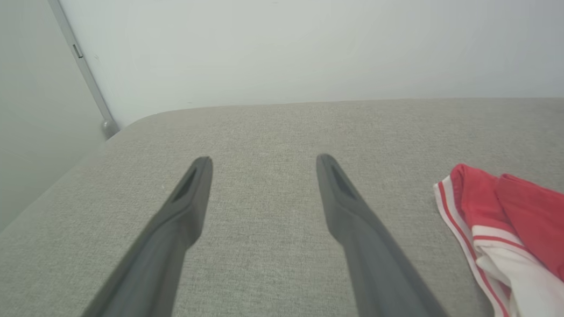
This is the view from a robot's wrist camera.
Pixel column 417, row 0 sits 52.6 centimeters from the camera.
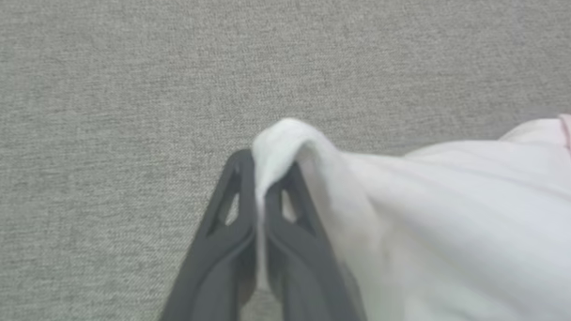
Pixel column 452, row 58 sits 21.9 centimeters from the camera.
